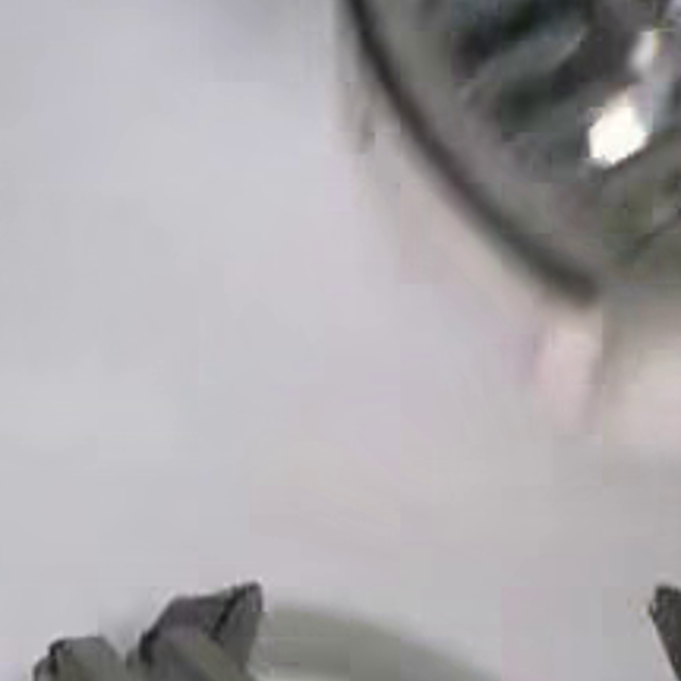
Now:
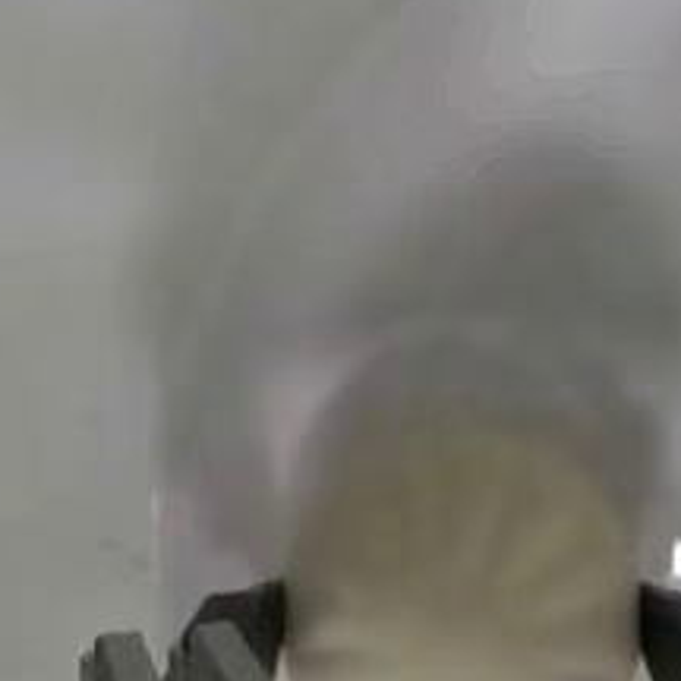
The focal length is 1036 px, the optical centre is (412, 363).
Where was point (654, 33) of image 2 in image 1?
out of view
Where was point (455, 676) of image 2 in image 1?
out of view
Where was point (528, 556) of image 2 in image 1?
out of view
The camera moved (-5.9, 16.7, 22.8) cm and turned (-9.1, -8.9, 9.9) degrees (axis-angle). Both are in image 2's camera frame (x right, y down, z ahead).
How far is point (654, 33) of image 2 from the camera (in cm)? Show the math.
Match in image 1: out of view, so can't triangulate
Depth ~ 22.4 cm
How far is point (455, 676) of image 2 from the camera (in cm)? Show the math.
Match in image 1: out of view, so can't triangulate
Depth ~ 22.7 cm
